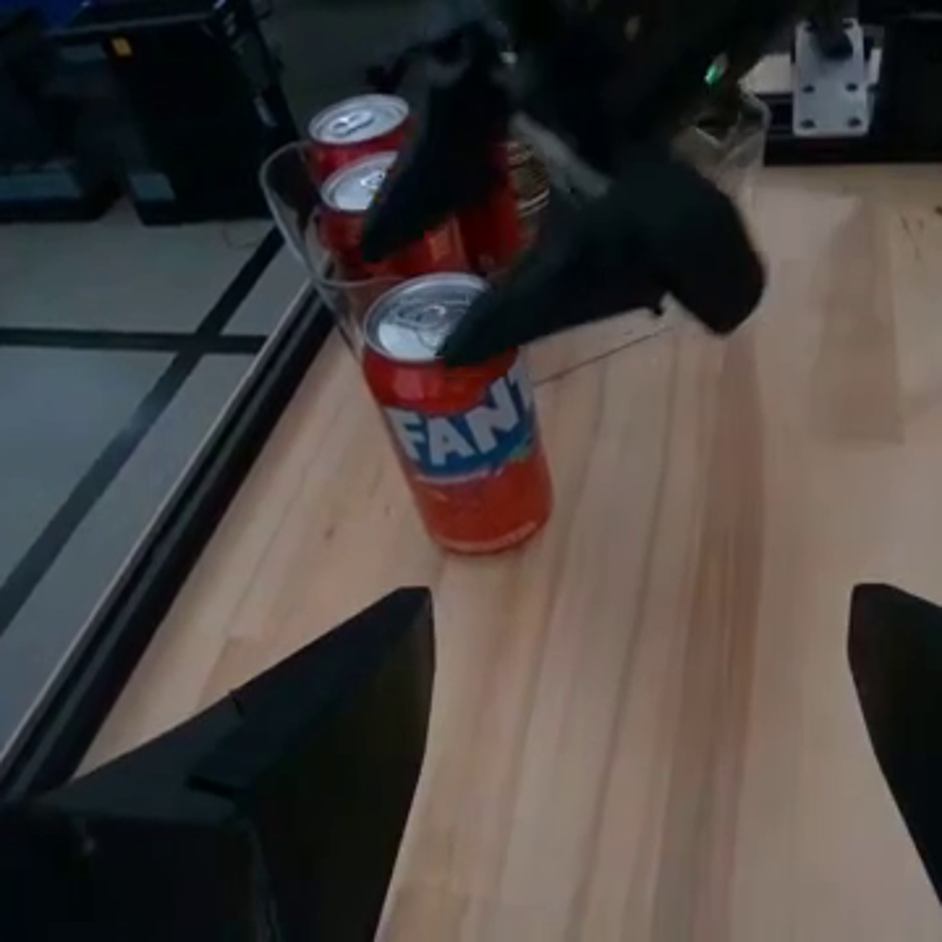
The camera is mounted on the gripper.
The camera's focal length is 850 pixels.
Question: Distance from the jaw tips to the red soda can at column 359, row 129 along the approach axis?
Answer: I'd say 38.0 cm.

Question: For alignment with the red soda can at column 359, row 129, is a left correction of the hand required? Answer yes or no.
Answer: yes

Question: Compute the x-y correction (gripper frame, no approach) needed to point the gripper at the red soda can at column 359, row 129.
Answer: Move 11.4 cm to the left and 7.7 cm up.

